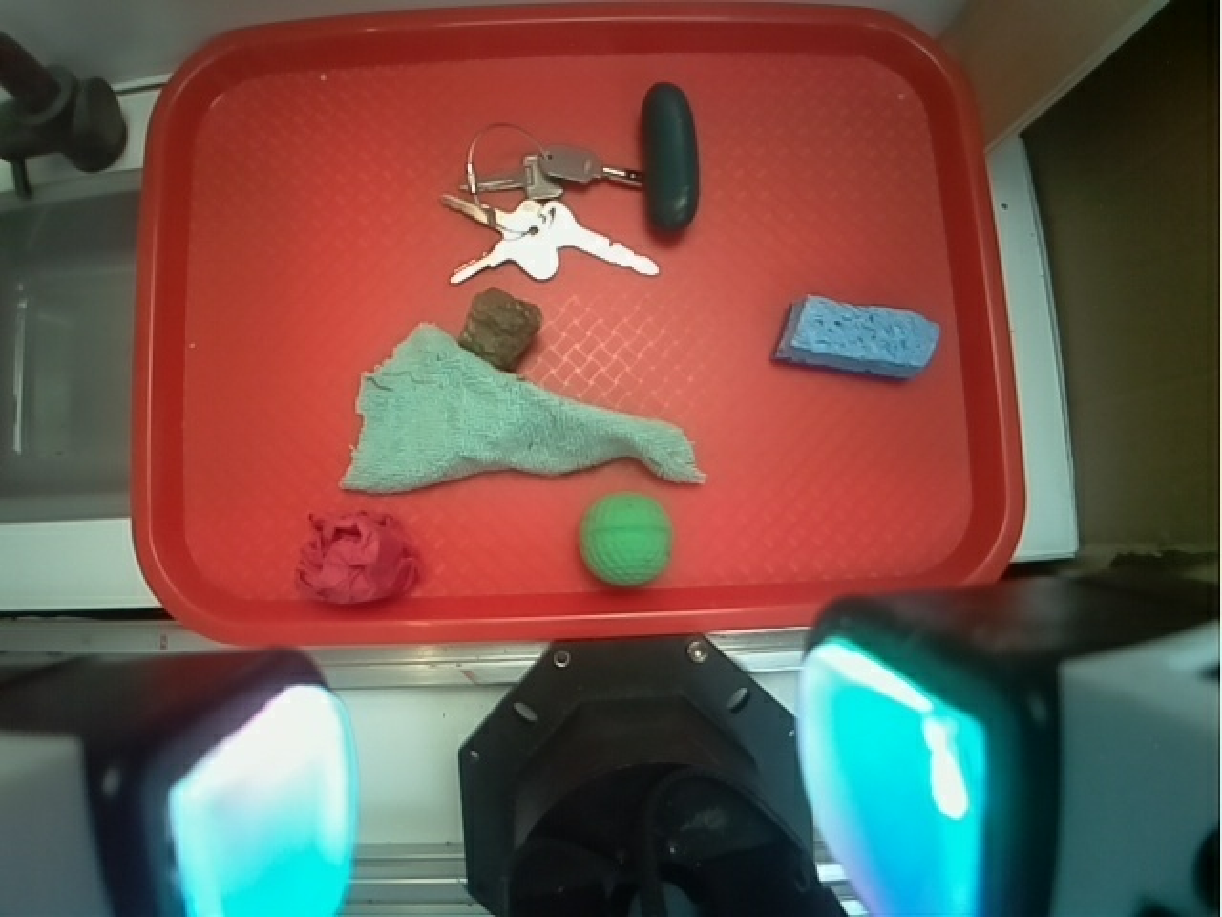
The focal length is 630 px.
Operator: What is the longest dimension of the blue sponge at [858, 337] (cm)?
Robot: approx. 8.0 cm
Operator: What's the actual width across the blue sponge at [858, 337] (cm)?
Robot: approx. 3.5 cm
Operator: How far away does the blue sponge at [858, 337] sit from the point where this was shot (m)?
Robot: approx. 0.319 m
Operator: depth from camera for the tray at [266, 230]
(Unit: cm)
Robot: approx. 33.4 cm
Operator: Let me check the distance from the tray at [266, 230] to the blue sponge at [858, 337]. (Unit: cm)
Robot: approx. 32.0 cm
